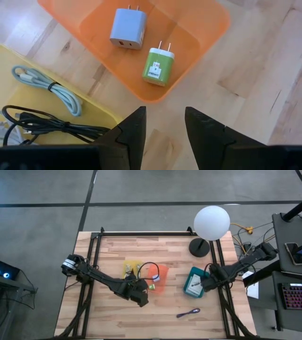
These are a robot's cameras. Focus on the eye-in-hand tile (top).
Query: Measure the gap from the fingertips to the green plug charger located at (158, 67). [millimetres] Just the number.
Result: 81
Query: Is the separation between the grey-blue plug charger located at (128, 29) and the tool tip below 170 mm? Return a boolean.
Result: True
